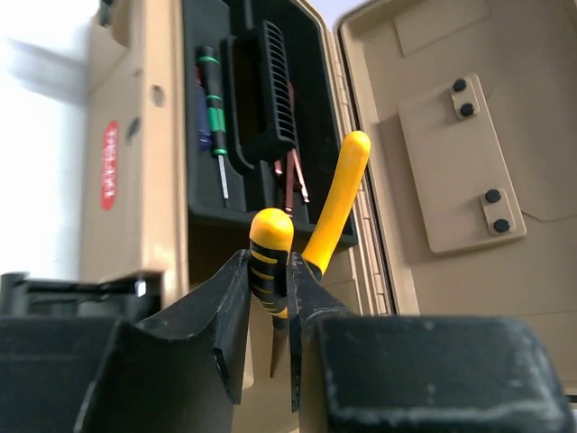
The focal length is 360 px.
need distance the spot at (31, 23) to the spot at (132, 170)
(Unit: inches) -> 10.3 inches
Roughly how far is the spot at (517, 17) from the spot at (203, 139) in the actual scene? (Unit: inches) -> 13.1 inches
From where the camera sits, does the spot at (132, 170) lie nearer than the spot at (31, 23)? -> Yes
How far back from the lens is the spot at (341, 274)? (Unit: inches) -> 14.1 inches
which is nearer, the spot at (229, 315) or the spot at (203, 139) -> The spot at (229, 315)
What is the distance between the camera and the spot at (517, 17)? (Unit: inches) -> 13.6 inches
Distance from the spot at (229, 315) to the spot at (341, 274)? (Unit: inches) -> 10.8 inches
